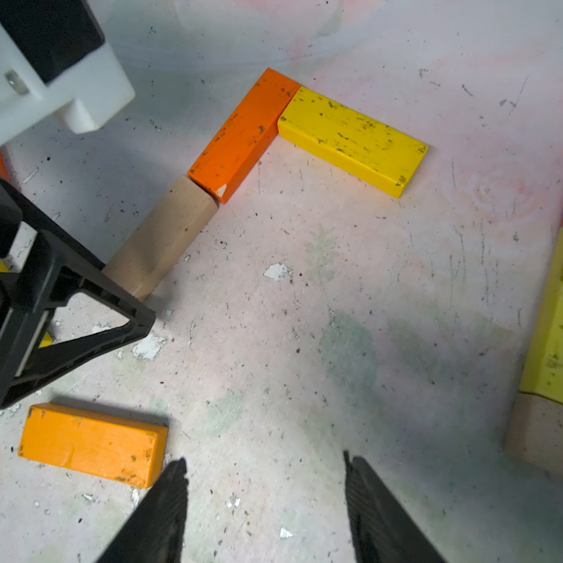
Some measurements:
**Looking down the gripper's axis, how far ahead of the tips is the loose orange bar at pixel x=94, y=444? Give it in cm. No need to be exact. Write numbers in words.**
Seven centimetres.

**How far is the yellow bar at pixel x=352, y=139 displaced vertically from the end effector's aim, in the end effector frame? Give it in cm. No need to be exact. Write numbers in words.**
Eight centimetres up.

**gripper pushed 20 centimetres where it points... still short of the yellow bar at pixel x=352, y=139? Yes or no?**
No.

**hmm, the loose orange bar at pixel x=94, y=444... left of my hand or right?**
Left.

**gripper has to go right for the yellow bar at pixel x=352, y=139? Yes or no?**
Yes.

